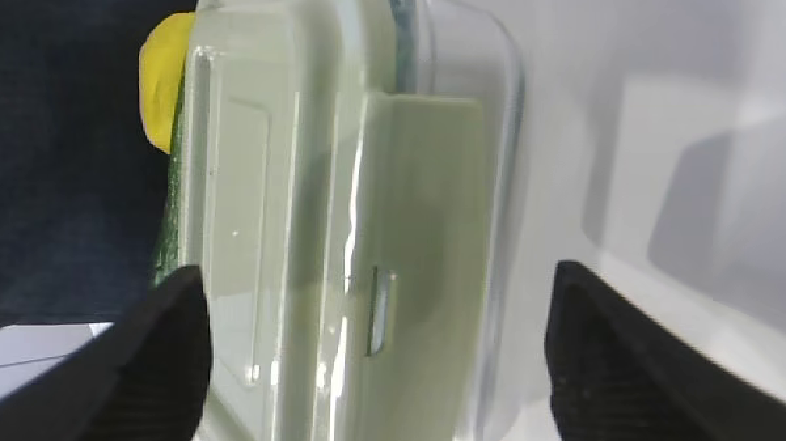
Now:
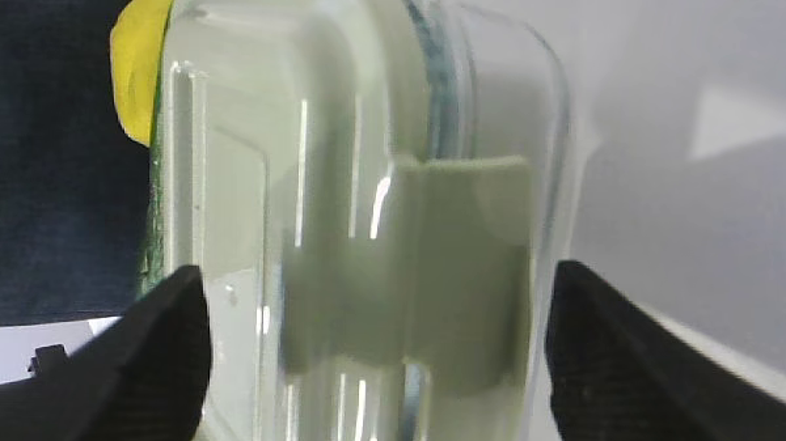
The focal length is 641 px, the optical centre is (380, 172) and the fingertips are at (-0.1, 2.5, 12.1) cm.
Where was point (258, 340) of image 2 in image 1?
[258, 274]
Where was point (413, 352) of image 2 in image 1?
[383, 260]
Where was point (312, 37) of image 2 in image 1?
[307, 5]
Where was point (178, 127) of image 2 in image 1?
[198, 103]
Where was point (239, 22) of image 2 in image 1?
[250, 5]
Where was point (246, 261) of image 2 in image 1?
[251, 208]
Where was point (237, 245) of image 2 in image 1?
[243, 196]
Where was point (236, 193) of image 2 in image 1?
[244, 152]
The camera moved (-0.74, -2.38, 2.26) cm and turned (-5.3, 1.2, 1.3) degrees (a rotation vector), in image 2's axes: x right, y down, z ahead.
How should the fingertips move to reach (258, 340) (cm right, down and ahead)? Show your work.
Same point in image 1: (258, 274)
Lens distortion: small
With the camera's turn undone = (258, 274) rotated by (5.3, -1.2, -1.3) degrees = (247, 217)
Parallax in y = 217 - 340 = -123 px
Pixels from centre = 217 - 172 = 45 px
Depth = (focal length * move down - pixels from centre * move ahead) / parallax = (641 * (-2.38) - 45 * 2.26) / (-123) = (-1525.58 - 101.7) / (-123) = -1627.28 / (-123) = 13.2 cm
Right of the camera = (x - centre x) * depth / focal length = (258 - 380) * 13.2 / 641 = -2.5 cm
Down from the camera = (y - centre y) * depth / focal length = (340 - 172) * 13.2 / 641 = 3.5 cm
Offset = (right, down, depth) - fingertips = (-2.5, 3.5, 13.2) - (-0.1, 2.5, 12.1) = (-2.4, 1.0, 1.1) cm
Between the fingers? maybe
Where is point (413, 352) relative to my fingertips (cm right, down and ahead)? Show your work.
Same point in image 1: (383, 260)
Lens distortion: small
With the camera's turn undone = (383, 260) rotated by (5.3, -1.2, -1.3) degrees = (371, 200)
Parallax in y = 200 - 352 = -152 px
Pixels from centre = 200 - 172 = 28 px
Depth = (focal length * move down - pixels from centre * move ahead) / parallax = (641 * (-2.38) - 28 * 2.26) / (-152) = (-1525.58 - 63.28) / (-152) = -1588.86 / (-152) = 10.5 cm
Right of the camera = (x - centre x) * depth / focal length = (413 - 380) * 10.5 / 641 = 0.5 cm
Down from the camera = (y - centre y) * depth / focal length = (352 - 172) * 10.5 / 641 = 2.9 cm
Offset = (right, down, depth) - fingertips = (0.5, 2.9, 10.5) - (-0.1, 2.5, 12.1) = (0.6, 0.4, -1.6) cm
Between the fingers? yes
